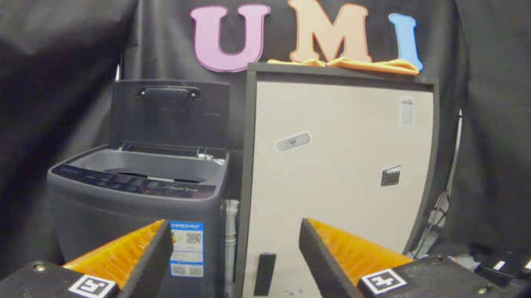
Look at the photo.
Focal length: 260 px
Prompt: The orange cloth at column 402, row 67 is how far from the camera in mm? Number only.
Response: 388

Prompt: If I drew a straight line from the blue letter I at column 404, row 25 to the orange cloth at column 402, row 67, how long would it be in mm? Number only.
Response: 713

